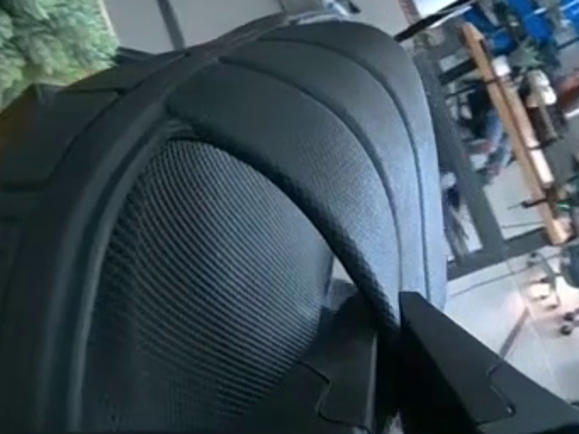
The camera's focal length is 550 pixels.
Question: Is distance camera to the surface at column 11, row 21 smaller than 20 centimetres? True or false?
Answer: False

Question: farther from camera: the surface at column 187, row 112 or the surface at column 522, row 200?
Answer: The surface at column 522, row 200

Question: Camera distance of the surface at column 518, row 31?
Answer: ~310.6 centimetres

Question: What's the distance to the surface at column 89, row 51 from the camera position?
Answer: ~34.6 centimetres

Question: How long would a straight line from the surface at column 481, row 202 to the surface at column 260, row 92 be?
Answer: ~310.0 centimetres

